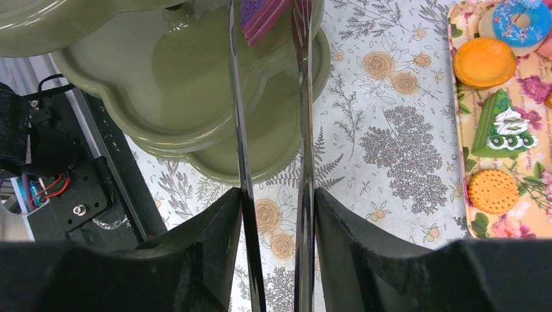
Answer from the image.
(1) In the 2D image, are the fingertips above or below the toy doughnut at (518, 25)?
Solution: below
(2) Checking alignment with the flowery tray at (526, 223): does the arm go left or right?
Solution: right
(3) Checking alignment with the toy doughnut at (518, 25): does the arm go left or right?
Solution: right
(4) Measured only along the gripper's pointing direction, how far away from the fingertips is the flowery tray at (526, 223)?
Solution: 57 millimeters
